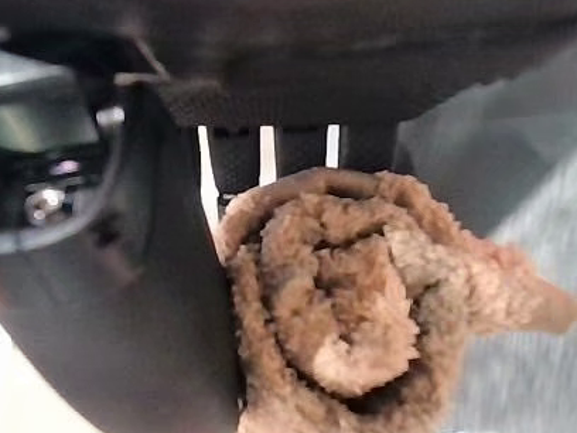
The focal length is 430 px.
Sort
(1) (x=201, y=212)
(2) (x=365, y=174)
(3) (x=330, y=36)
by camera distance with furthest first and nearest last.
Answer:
(2) (x=365, y=174)
(1) (x=201, y=212)
(3) (x=330, y=36)

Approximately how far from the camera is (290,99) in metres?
0.07

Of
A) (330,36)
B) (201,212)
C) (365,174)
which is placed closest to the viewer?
(330,36)

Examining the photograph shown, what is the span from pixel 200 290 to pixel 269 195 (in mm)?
31

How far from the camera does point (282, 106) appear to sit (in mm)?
72

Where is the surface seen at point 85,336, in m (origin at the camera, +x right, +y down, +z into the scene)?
(-0.030, 0.017, 0.060)

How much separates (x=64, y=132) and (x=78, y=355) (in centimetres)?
3.3

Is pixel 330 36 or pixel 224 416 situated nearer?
pixel 330 36

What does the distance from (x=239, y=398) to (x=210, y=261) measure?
28mm

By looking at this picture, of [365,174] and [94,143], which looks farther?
[365,174]

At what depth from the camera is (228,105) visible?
0.07 m

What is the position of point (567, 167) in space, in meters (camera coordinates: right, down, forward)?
(0.105, -0.018, 0.172)

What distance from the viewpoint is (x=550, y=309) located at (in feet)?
0.36

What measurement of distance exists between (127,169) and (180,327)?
0.03m

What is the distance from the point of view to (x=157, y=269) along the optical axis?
0.06m

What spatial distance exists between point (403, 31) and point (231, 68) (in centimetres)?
2.2

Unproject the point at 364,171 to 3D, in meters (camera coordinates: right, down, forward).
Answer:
(0.018, -0.011, 0.106)

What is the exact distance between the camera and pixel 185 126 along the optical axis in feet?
0.25

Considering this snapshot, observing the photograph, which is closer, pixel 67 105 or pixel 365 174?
pixel 67 105

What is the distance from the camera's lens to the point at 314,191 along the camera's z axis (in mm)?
94

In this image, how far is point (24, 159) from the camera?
0.190 ft

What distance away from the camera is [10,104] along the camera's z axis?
0.179 ft
